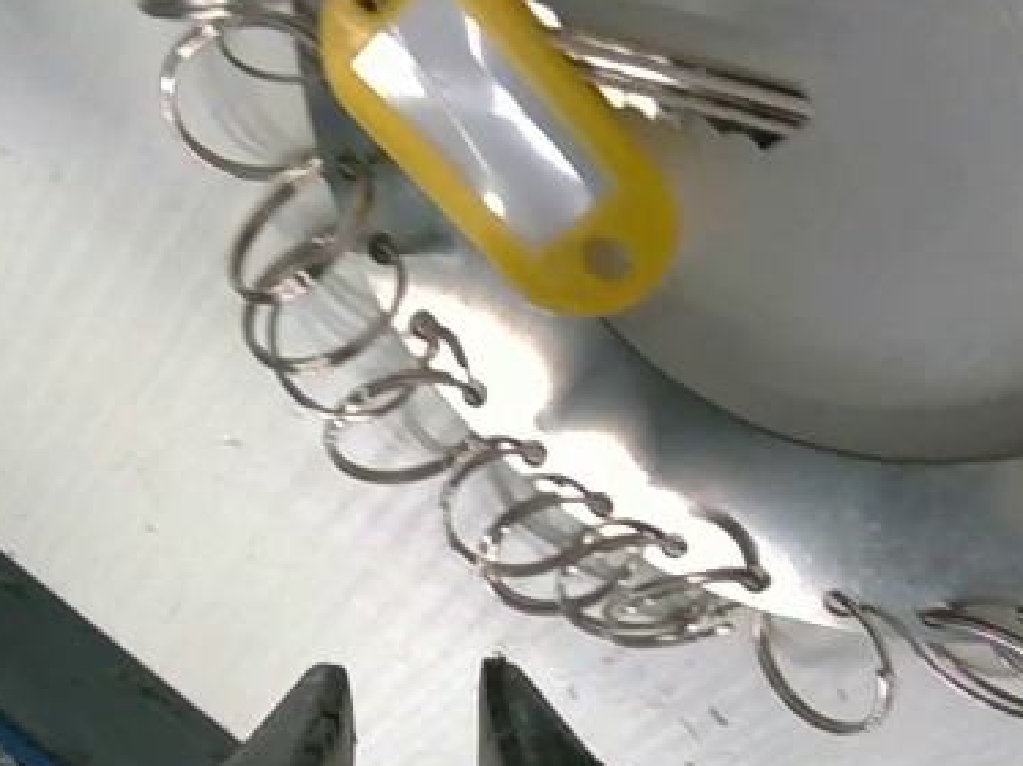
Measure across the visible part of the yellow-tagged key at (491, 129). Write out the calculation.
Real size ≈ 2.2 cm
Endpoints: (419, 188), (571, 67)
Apparent size = √((571 - 419)² + (188 - 67)²) = 194 px
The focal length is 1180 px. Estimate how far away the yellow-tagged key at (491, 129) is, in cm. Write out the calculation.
Distance = focal length × real size / apparent size = 1180 × 2.2 / 194 = 13.4 cm
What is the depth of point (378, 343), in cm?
16.7
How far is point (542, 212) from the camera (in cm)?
13.8
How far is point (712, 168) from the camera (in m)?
0.135
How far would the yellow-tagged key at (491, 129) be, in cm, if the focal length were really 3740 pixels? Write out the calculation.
Distance = focal length × real size / apparent size = 3740 × 2.2 / 194 = 42.4 cm
